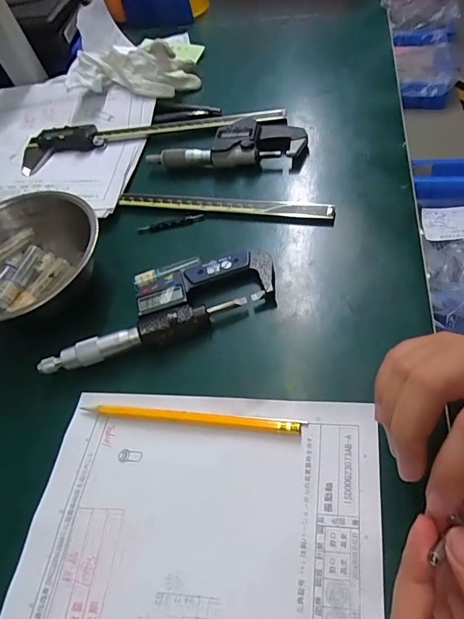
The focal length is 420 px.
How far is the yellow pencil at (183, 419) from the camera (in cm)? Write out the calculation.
Opposite edges: (88, 408), (302, 428)
Physical size parallel to the image plane ≈ 14.3 cm
Apparent size = √((302 - 88)² + (428 - 408)²) = 215 px
Depth = focal length · physical size / apparent size = 420 · 14.3 / 215 = 27.9 cm
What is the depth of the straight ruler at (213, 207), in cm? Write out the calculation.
Opposite edges: (119, 200), (335, 213)
Physical size parallel to the image plane ≈ 19.8 cm
Apparent size = √((335 - 119)² + (213 - 200)²) = 216 px
Depth = focal length · physical size / apparent size = 420 · 19.8 / 216 = 38.5 cm
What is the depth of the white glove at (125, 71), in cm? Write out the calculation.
Opposite edges: (66, 77), (200, 77)
Physical size parallel to the image plane ≈ 15.6 cm
Apparent size = 200 - 66 = 134 px
Depth = focal length · physical size / apparent size = 420 · 15.6 / 134 = 48.9 cm
